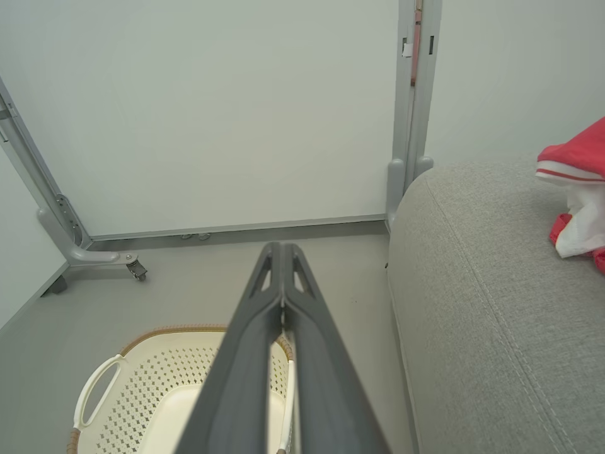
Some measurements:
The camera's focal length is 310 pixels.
What depth does the camera see point (x=36, y=186) at? -> 29.4 in
i need the depth for point (x=81, y=281) -> 34.6 in
What is the distance between the camera and point (x=584, y=93)? -> 27.5 in
So is point (x=423, y=57) further from the camera than 50 in, would you say? -> No
distance camera point (x=603, y=227) -> 10.3 in
Less than 40 in from the camera: is that where point (x=505, y=70) is? -> Yes
